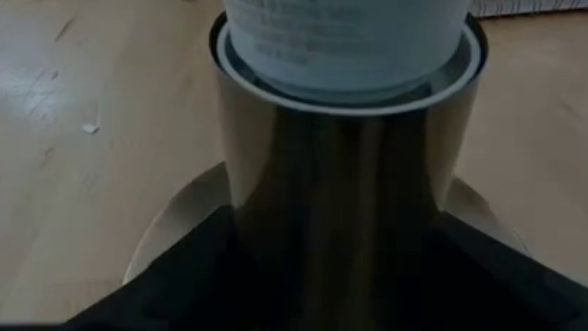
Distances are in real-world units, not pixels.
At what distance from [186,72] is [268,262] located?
0.497 ft

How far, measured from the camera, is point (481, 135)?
163 mm

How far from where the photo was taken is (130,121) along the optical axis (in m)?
0.188

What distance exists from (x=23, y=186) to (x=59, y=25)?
0.471 ft

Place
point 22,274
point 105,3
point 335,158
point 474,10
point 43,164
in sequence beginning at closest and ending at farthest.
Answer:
point 335,158
point 22,274
point 43,164
point 474,10
point 105,3

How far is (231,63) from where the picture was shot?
62 mm

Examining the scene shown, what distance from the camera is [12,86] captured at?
21.9 cm

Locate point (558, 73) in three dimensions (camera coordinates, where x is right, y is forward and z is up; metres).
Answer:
(0.107, 0.187, 0.037)

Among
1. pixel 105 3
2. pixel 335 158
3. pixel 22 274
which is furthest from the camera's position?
pixel 105 3

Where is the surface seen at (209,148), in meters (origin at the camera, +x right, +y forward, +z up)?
(-0.031, 0.171, 0.006)

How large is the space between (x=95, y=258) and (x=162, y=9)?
17.9 centimetres

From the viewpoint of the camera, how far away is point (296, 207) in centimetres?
6.9

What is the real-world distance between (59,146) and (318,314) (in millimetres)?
139

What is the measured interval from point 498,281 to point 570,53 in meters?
0.166

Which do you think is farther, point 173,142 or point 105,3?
point 105,3

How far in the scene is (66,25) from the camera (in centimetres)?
26.6

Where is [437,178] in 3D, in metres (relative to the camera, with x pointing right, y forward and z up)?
(0.021, 0.069, -0.002)

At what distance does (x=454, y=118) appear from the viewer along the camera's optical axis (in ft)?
0.201

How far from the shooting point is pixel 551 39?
8.12 inches

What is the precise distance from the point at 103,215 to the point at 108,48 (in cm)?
12.4

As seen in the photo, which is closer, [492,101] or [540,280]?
[540,280]

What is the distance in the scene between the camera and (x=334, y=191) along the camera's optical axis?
6.5 centimetres

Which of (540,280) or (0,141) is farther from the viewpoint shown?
(0,141)
